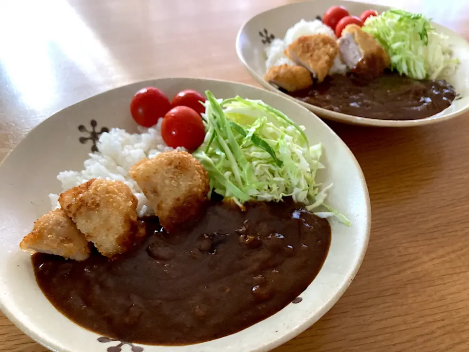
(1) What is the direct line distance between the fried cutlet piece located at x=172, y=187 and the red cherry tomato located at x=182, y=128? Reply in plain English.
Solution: Close to 2.0 in.
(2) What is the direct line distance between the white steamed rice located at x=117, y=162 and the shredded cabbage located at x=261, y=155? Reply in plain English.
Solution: Close to 3.6 in.
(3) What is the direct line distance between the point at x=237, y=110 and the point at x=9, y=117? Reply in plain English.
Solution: Close to 6.5 in.
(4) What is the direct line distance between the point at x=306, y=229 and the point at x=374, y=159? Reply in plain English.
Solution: Close to 3.6 in.
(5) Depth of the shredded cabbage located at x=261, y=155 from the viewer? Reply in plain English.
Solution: Looks like 13.5 in.
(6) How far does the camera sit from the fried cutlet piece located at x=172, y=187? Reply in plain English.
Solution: It's 12.4 in away.
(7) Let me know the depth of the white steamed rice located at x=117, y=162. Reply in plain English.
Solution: The camera is 13.8 in from the white steamed rice located at x=117, y=162.
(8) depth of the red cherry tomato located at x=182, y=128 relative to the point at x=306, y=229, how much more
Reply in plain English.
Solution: 1.9 in, approximately.
